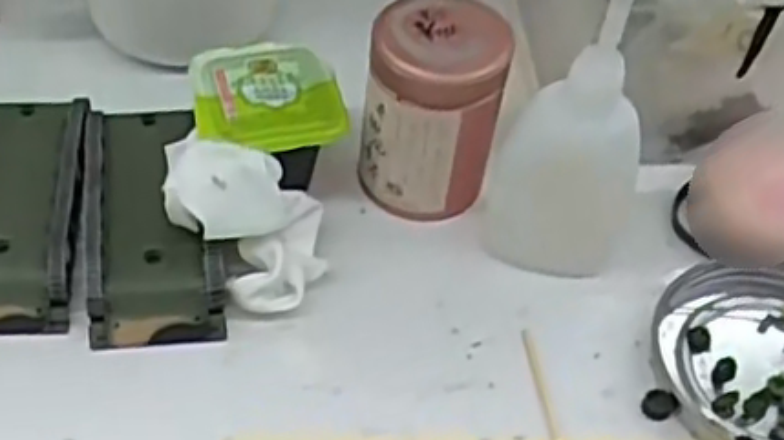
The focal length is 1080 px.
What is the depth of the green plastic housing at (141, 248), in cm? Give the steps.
Opposite edges: (150, 112), (156, 345)
Physical span ≈ 7.9 cm
Apparent span = √((156 - 150)² + (345 - 112)²) = 233 px
Depth = focal length × physical span / apparent span = 1080 × 7.9 / 233 = 36.6 cm
